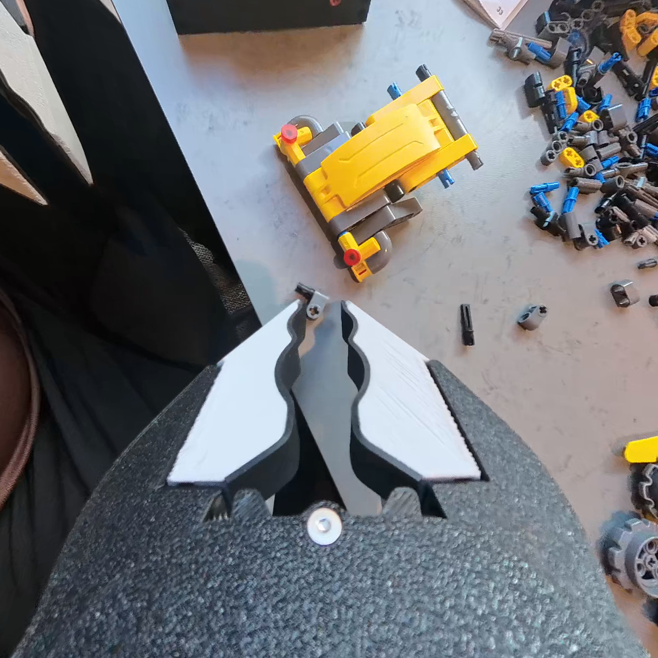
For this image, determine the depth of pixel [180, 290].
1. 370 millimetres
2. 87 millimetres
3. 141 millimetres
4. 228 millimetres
1. 370 millimetres
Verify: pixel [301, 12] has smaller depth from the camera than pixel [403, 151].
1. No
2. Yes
1. No
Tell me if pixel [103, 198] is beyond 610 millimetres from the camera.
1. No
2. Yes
1. No
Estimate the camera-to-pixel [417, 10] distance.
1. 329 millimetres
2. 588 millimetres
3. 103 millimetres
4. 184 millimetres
4. 184 millimetres
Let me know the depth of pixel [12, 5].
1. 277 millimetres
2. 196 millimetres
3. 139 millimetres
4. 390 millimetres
3. 139 millimetres
